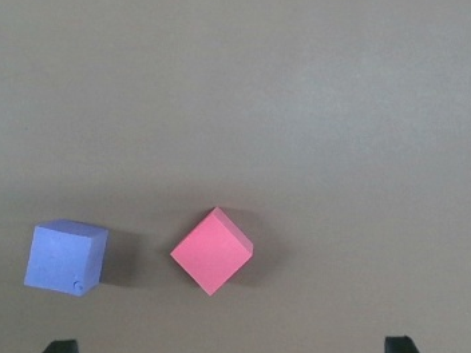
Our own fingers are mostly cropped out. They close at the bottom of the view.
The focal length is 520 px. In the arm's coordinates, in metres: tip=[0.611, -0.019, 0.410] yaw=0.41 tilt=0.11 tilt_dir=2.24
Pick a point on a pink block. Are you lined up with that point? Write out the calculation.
Pink block: at (213, 253)
Going straight down, the gripper lands at: (265, 204)
Gap right in the picture ~ -0.051 m
Gap up in the picture ~ -0.042 m
Picture right, in the arm's axes = (cos(yaw), sin(yaw)) = (cos(0.41), sin(0.41)) = (0.917, 0.399)
Picture up, in the arm's axes = (-sin(yaw), cos(yaw)) = (-0.399, 0.917)
Move = gap right * picture right + gap up * picture up = -0.051 * (0.917, 0.399) + (-0.042) * (-0.399, 0.917) = (-0.030, -0.059) m
New position = tip + move = (0.611, -0.019) + (-0.030, -0.059) = (0.581, -0.078) m
Length of the move = sqrt((-0.030)**2 + (-0.059)**2) = 0.066 m
Lined up (within 0.02 m)? 0.066 >= 0.02, so no
